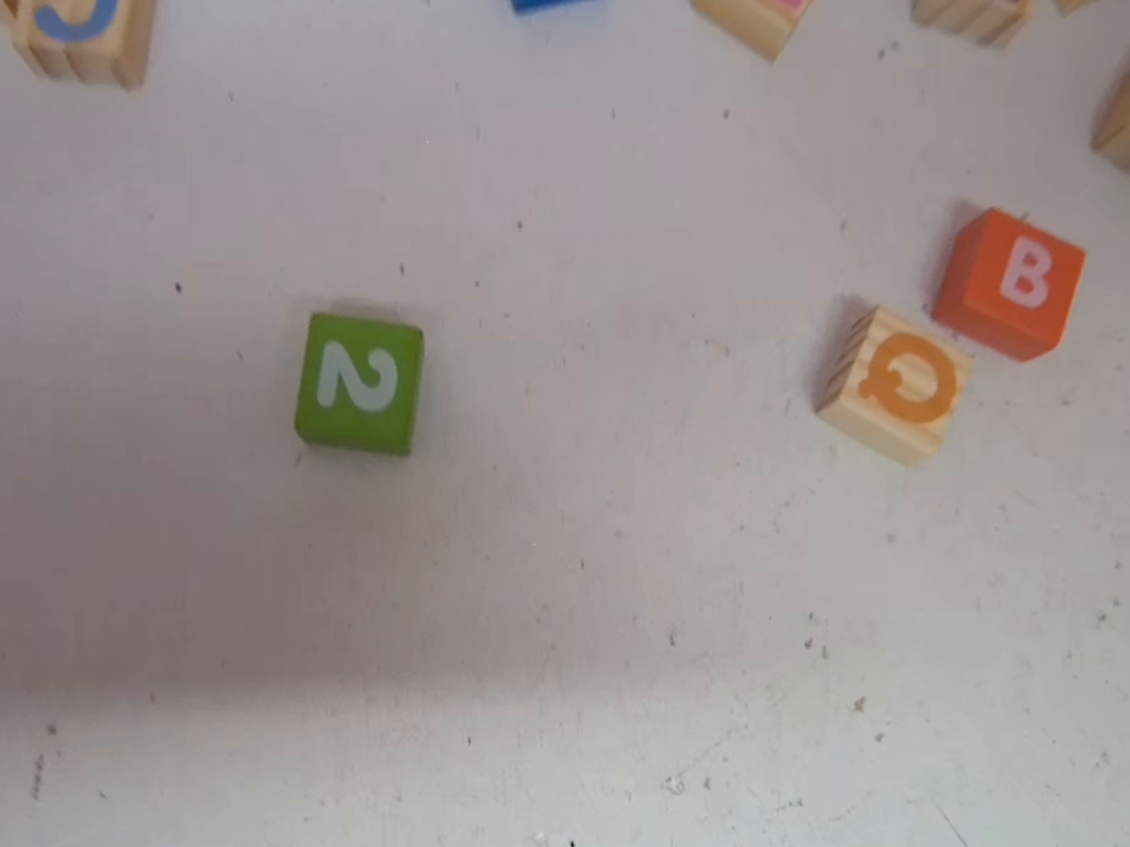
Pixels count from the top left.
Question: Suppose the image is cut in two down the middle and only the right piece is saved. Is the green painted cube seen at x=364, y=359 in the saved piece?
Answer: no

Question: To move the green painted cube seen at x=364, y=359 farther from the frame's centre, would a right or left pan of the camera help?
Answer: right

